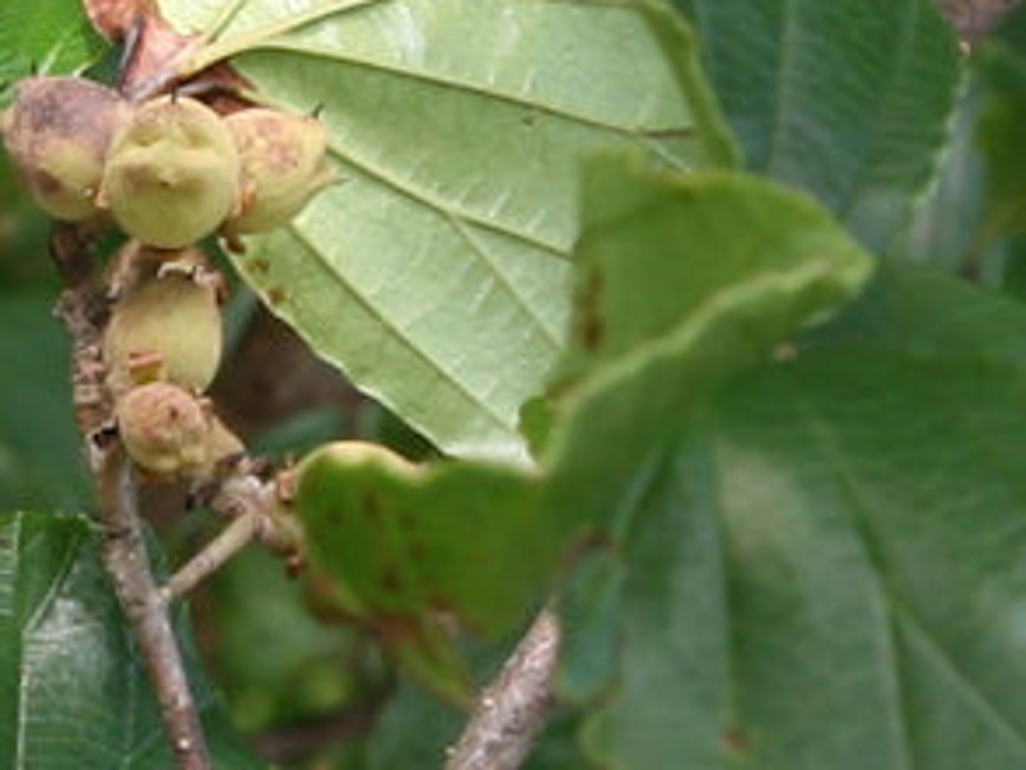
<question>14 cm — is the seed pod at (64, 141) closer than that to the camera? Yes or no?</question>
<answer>no</answer>
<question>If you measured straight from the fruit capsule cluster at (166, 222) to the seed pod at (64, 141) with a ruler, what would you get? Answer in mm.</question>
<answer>12 mm</answer>
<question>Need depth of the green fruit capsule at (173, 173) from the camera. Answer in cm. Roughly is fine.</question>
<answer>33 cm</answer>
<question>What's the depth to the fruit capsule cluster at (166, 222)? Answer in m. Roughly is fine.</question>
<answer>0.33 m</answer>
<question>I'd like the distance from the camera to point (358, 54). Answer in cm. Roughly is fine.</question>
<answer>37 cm</answer>
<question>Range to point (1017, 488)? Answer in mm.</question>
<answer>302 mm</answer>
